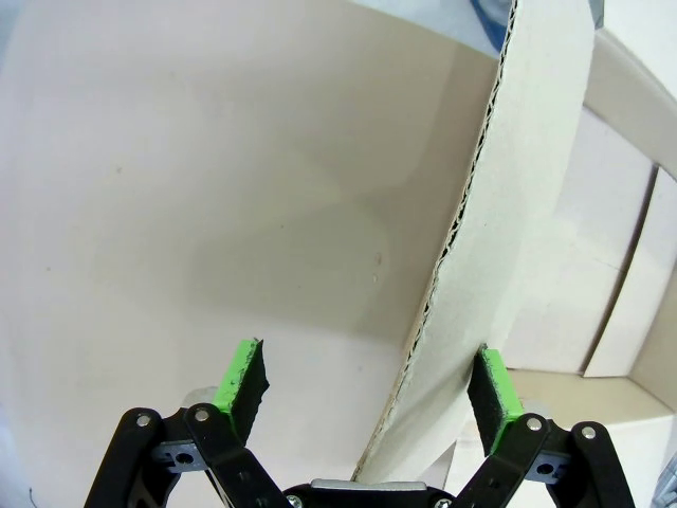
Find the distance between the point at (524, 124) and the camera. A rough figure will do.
Judging by eye, the point at (524, 124) is 112 mm from the camera.

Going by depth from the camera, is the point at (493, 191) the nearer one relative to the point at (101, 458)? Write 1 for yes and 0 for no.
1

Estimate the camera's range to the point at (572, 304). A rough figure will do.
The estimated depth of the point at (572, 304) from the camera is 320 mm.

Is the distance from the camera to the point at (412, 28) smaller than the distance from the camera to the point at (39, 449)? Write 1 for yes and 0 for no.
1

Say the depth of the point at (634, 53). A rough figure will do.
From the viewpoint of this photo, the point at (634, 53) is 144 mm away.

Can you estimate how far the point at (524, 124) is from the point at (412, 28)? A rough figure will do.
A straight line from the point at (412, 28) to the point at (524, 124) would be 167 mm long.

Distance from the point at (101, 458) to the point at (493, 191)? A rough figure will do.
In the real scene, the point at (493, 191) and the point at (101, 458) are separated by 386 mm, point to point.

